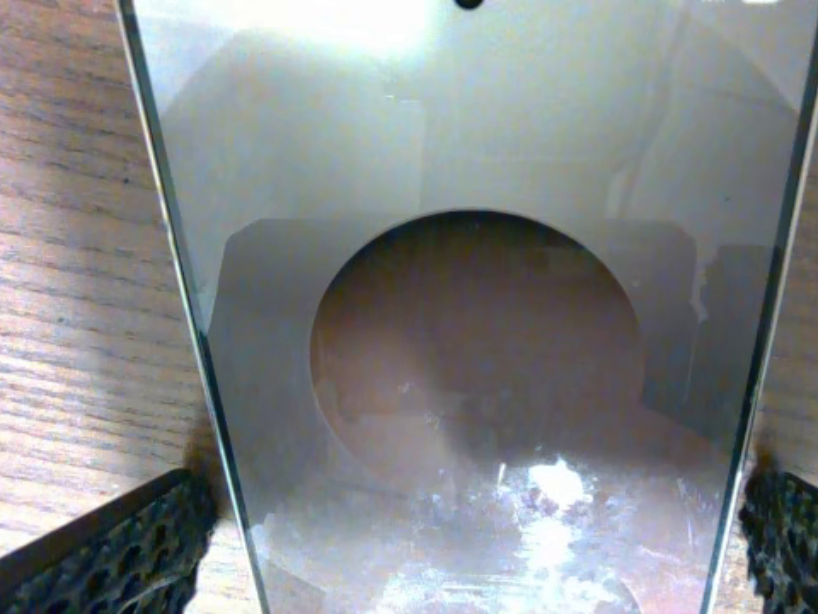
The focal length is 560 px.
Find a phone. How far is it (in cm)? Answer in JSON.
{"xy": [481, 181], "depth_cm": 7.1}
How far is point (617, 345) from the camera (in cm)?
8.0
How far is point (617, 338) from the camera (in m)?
0.080
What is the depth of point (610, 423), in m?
0.085
